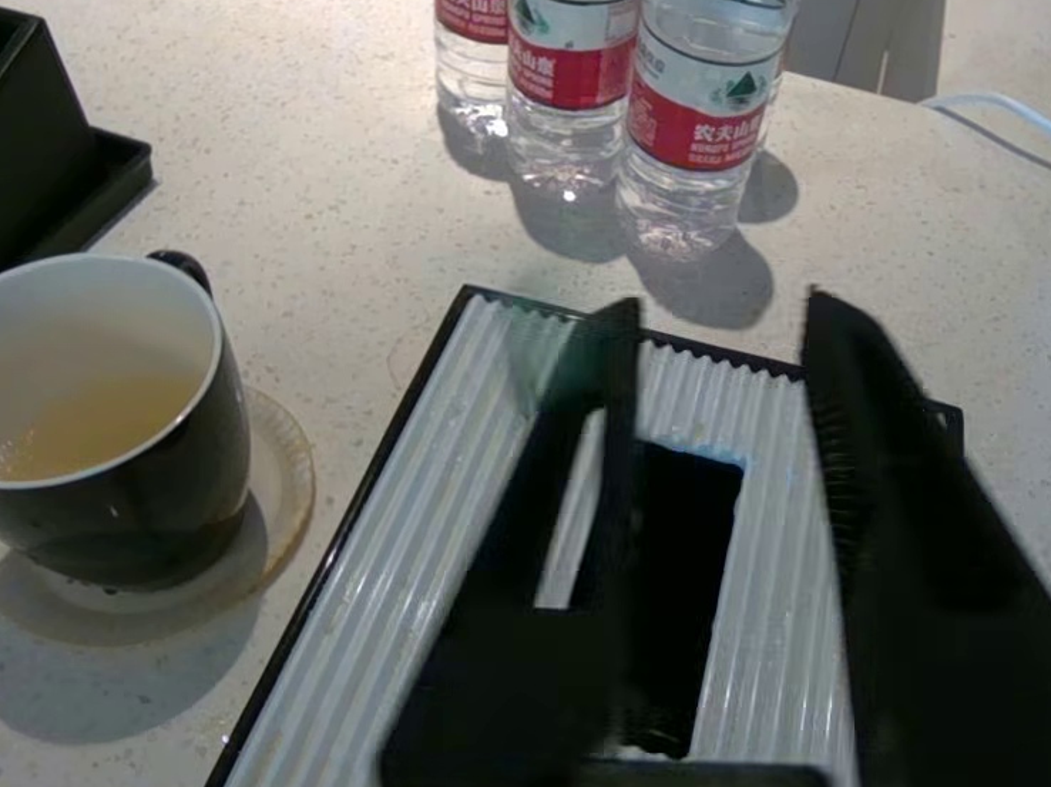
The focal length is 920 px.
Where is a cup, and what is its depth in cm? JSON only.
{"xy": [70, 420], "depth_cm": 32.0}
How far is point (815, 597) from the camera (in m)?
0.19
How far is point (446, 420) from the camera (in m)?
0.21
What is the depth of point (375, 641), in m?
0.18
